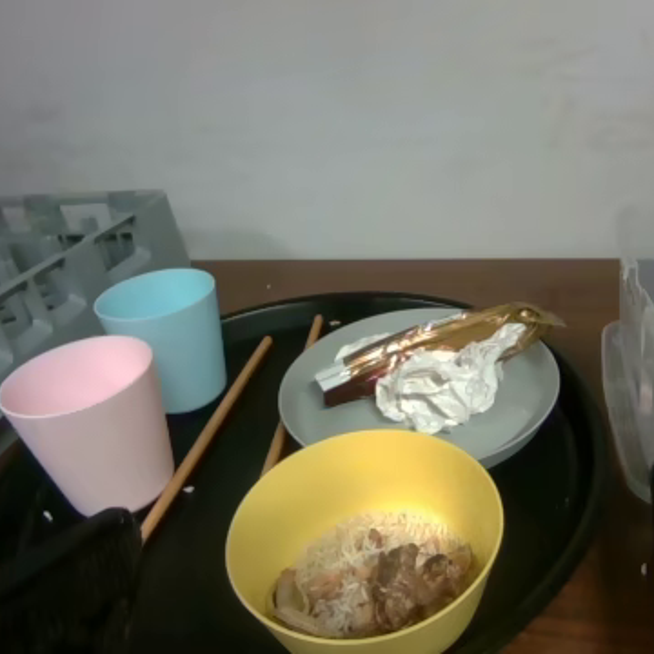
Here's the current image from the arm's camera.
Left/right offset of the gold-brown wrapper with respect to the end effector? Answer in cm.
That's 4.9 cm to the left.

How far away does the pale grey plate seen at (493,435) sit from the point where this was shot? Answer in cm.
Maybe 37.0 cm.

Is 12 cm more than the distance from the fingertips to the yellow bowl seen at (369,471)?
No.

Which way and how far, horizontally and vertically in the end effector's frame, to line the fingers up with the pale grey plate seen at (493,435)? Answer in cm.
Shift 4.5 cm to the right and 14.5 cm down.

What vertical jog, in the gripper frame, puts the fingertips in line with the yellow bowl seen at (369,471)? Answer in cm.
The gripper's vertical error to the yellow bowl seen at (369,471), expressed in its own frame, is 12.5 cm down.

